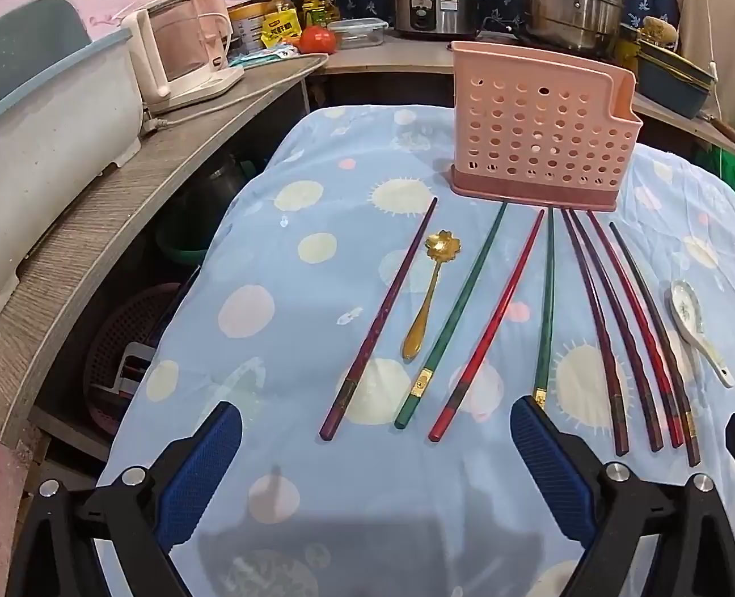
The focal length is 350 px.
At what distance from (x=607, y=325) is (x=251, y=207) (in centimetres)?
34.9

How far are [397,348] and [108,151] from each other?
416 millimetres

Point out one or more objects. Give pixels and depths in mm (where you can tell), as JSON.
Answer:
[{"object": "white tub", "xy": [4, 183]}, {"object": "grey counter", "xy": [106, 228], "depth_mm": 262}, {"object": "gold flower spoon", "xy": [417, 335], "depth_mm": 231}, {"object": "kettle", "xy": [186, 47], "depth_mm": 496}, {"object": "pink perforated utensil holder", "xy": [537, 132], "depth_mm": 259}]

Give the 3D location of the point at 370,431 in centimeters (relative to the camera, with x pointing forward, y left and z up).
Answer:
(19.3, -0.1, -7.7)

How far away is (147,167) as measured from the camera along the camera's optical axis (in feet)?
1.099

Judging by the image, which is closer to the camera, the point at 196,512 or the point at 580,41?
the point at 196,512

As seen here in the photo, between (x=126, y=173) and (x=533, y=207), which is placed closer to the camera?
(x=533, y=207)

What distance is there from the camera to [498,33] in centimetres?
88.6

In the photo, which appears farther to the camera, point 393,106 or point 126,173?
point 393,106

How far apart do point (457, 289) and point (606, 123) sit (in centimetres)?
21.0

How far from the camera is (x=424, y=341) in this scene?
0.750 ft

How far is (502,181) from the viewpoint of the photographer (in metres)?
0.307

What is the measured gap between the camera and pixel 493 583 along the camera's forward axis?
126 millimetres

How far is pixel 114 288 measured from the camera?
0.552 metres

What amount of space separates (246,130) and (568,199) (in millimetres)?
640

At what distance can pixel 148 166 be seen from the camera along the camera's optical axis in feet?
1.098

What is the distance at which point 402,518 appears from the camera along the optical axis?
0.514 ft

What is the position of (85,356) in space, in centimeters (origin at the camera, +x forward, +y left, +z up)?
(47.6, 51.4, -10.4)
